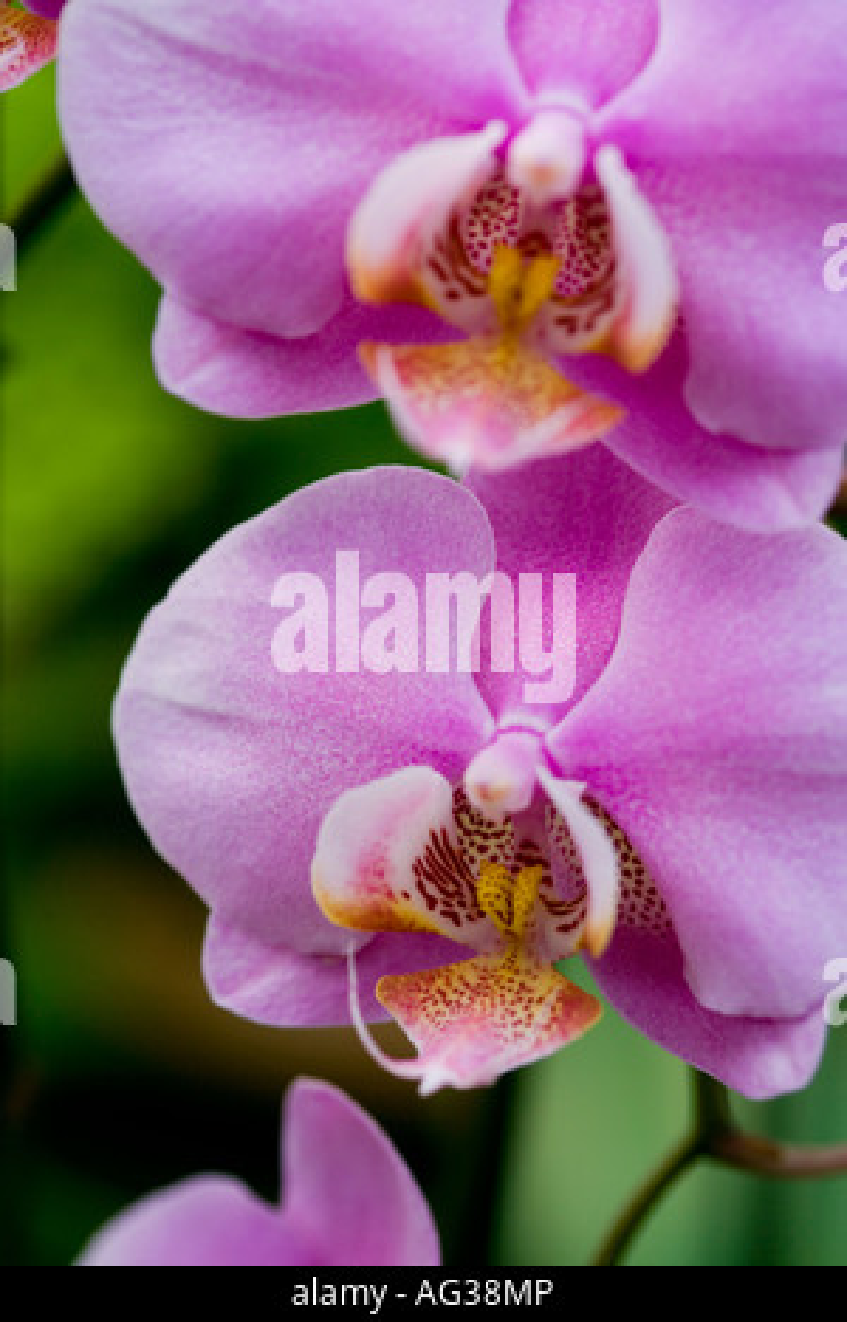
Can you tell how far the spot at pixel column 455, row 614 is from the camera? (in centimeters) Leave out the unit.
37.0
Please tell me the depth of the yellow lip of orchid at pixel column 512, row 289 as seen from the camera. (in centimeters) Leave out the unit.
34.3
How far does the camera sit from the broad pink petal at pixel column 275, row 724? (in centimeters) Leave out the unit.
36.7
What's the range from the camera to the spot at pixel column 752, row 411? (in centimeters) Leave out the unit.
34.5
Please tell me the depth of the yellow center of orchid at pixel column 520, row 286 as seen from the camera. (in centimeters) Leave out the unit.
34.3
Say the depth of the spot at pixel column 540, row 572. (in centimeters) Leave out the unit.
37.3
In this photo, does the spot at pixel column 182, row 806 lie less than 15 centimeters from the point the shot was taken from? (yes/no)
No.
